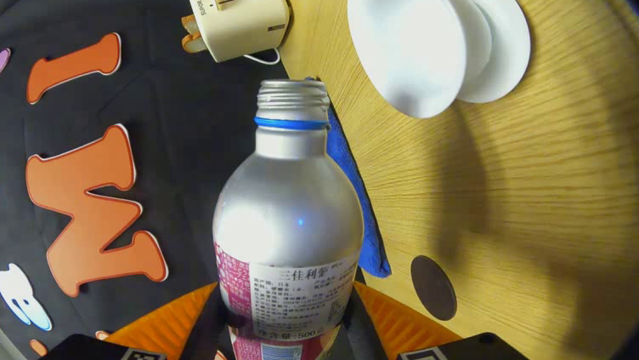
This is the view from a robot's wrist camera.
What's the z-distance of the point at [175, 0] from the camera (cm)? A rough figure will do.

41 cm.

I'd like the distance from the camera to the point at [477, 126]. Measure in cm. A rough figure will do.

16 cm.

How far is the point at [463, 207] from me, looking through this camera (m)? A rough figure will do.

0.20 m.

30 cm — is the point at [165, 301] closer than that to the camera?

No.

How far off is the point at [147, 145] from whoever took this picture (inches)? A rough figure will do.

18 in.

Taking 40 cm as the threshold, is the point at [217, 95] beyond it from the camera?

Yes.

